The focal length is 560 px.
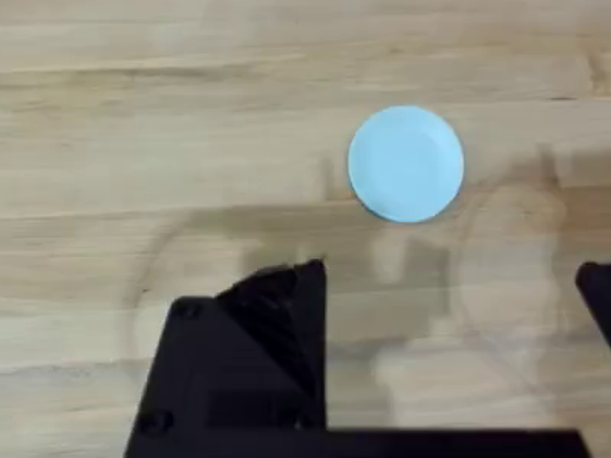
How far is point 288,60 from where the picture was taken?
0.551m

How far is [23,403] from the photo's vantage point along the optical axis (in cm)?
52.5

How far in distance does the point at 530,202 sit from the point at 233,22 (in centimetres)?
34.5

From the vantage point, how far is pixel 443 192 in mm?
545

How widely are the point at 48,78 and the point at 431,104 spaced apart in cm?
37.0

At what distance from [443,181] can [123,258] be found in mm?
317

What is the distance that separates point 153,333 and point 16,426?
15.0 cm

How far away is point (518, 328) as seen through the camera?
1.801ft

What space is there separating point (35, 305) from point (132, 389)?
119 millimetres

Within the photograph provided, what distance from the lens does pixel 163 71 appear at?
54.5cm

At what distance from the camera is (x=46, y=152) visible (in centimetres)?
53.6

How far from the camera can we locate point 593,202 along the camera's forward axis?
1.832 ft

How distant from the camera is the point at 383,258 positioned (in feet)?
1.791

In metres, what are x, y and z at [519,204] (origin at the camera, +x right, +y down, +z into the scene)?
(0.216, -0.025, 0.555)

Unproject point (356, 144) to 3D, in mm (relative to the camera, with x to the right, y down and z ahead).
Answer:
(50, -82, 545)

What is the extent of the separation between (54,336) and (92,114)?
21.2 centimetres

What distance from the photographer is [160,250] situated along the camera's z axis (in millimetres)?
536

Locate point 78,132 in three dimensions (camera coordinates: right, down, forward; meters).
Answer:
(-0.214, -0.091, 0.538)
